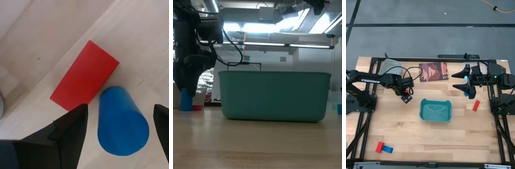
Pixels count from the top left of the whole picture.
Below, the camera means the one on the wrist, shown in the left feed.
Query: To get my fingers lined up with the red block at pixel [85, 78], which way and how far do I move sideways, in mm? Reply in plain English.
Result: In the left-right direction, the red block at pixel [85, 78] is displaced from the claw by 29 mm to the left.
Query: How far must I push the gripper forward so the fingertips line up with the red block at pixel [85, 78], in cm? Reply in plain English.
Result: The forward offset of the red block at pixel [85, 78] from the gripper's fingertips along the tool axis is 3.2 cm.
